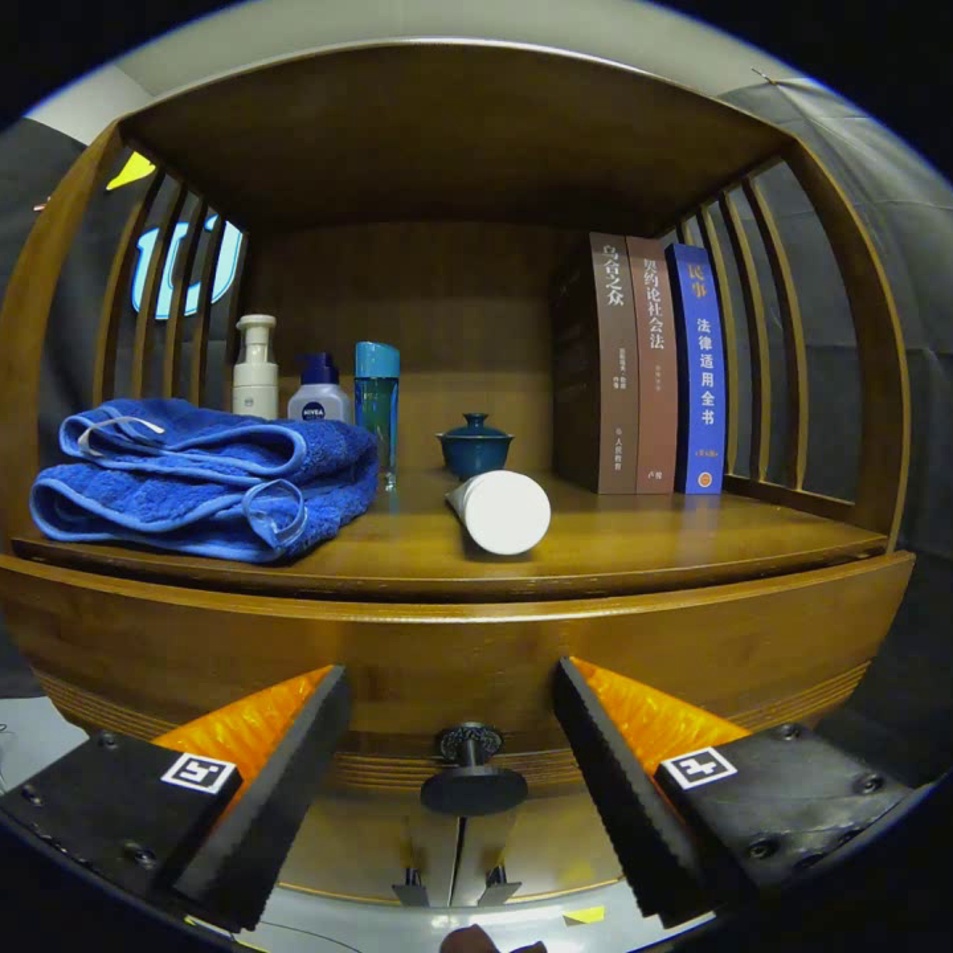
Determine the physical width of the white tube at (498,500).
3.7 cm

How far away from the viewer does the blue cloth sit?
17.6 cm

Okay, the white tube at (498,500) versus the blue bottle at (373,355): which one's closer to the camera?
the white tube

